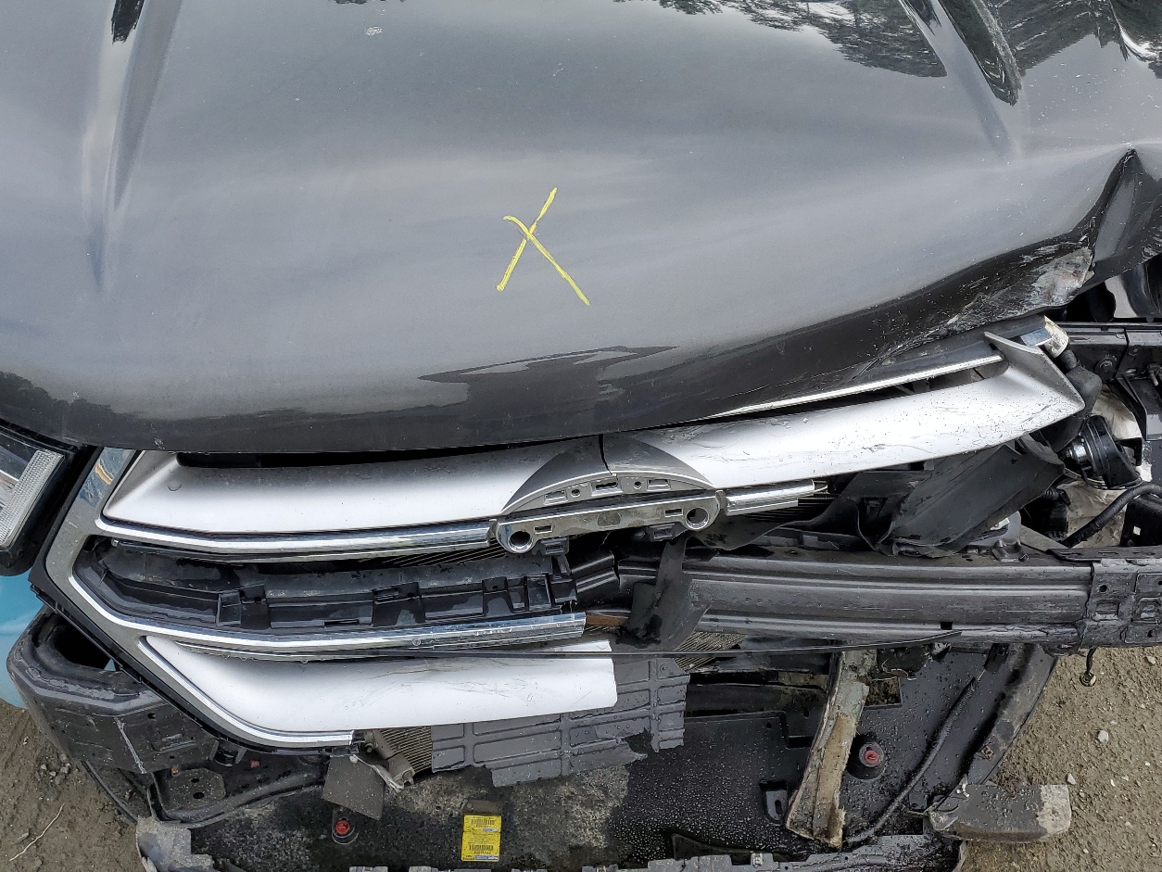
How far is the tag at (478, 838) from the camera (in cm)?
144.4
